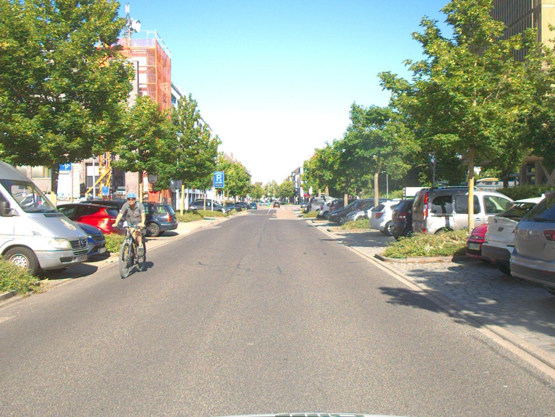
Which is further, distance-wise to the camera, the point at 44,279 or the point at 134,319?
the point at 44,279

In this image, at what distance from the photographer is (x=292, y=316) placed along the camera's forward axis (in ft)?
24.3

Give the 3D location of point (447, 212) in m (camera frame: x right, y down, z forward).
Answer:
(5.08, 0.12, 16.61)

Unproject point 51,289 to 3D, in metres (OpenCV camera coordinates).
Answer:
(-4.21, 1.43, 10.54)

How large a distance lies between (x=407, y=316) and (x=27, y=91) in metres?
16.3

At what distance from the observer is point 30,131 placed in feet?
50.8

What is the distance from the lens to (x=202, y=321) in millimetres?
6969

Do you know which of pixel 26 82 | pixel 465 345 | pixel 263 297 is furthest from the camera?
pixel 26 82

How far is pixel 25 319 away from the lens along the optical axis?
7.61 m

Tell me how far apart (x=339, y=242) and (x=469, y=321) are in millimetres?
13489

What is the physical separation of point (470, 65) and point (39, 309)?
35.9 feet

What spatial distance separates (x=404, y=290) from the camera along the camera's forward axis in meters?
9.65

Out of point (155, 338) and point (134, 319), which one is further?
point (134, 319)

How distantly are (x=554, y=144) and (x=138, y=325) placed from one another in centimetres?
2577

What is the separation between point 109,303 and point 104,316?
3.06 feet

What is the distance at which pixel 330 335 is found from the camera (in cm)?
626

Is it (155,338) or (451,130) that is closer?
(155,338)

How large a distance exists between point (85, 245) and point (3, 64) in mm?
6196

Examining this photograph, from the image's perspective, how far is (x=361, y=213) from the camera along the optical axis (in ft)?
103

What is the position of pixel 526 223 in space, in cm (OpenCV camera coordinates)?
(358, 20, 796)

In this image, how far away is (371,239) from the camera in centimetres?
2146

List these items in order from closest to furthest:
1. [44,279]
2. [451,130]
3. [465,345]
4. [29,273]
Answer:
[465,345]
[29,273]
[44,279]
[451,130]

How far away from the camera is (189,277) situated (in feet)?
37.0
